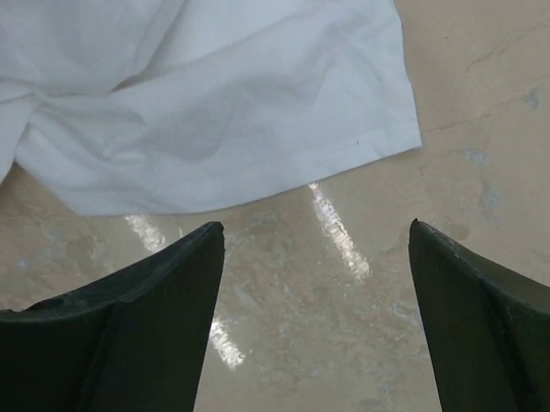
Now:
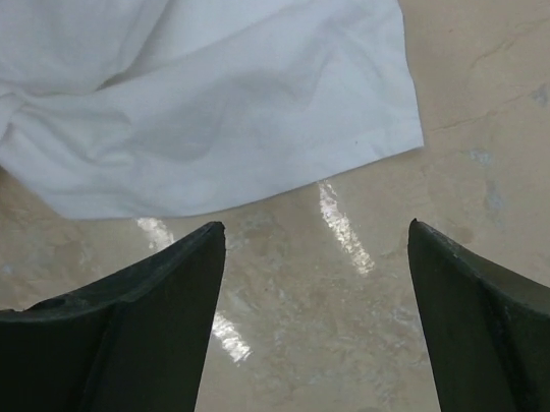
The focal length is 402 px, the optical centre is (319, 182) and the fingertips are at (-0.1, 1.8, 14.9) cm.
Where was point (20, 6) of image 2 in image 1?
[42, 12]
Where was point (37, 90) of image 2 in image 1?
[54, 90]
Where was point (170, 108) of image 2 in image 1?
[181, 109]
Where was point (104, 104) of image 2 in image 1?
[118, 105]
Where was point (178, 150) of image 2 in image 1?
[188, 149]
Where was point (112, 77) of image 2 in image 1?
[127, 79]
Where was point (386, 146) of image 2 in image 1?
[386, 146]
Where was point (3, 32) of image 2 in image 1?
[25, 35]
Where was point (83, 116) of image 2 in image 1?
[98, 116]
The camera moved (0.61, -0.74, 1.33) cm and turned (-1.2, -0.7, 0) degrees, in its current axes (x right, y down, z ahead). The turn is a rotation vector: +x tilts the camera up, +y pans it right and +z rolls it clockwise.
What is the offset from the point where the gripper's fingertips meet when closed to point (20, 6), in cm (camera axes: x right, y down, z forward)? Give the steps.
Same point in image 1: (42, 12)
Lens distortion: small
Corrected for the turn = (42, 12) rotated by (1.2, 0.7, 0) degrees = (47, 3)
Shift in x = 47 - 20 = 27 px
Pixels from centre = 47 - 319 = -272 px
Depth = (focal length * move right - pixels from centre * move ahead) / shift = (402 * 0.61 - (-272) * 1.33) / 27 = (245.22 - (-361.76)) / 27 = 606.98 / 27 = 22.5 cm
Right of the camera ~ -17.0 cm
Down from the camera ~ -10.0 cm
From the fingertips = (right, down, depth) - fingertips = (-17.0, -10.0, 22.5) - (-0.1, 1.8, 14.9) = (-16.9, -11.8, 7.6) cm
Between the fingers? no
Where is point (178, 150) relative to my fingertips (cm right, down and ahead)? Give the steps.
Same point in image 1: (188, 149)
Lens distortion: small
Corrected for the turn = (188, 149) rotated by (1.2, 0.7, 0) degrees = (193, 141)
Shift in x = 193 - 178 = 15 px
Pixels from centre = 193 - 319 = -126 px
Depth = (focal length * move right - pixels from centre * move ahead) / shift = (402 * 0.61 - (-126) * 1.33) / 15 = (245.22 - (-167.58)) / 15 = 412.8 / 15 = 27.5 cm
Right of the camera = (x - centre x) * depth / focal length = (178 - 319) * 27.5 / 402 = -9.6 cm
Down from the camera = (y - centre y) * depth / focal length = (150 - 182) * 27.5 / 402 = -2.2 cm
From the fingertips = (right, down, depth) - fingertips = (-9.6, -2.2, 27.5) - (-0.1, 1.8, 14.9) = (-9.5, -4.0, 12.6) cm
Between the fingers? no
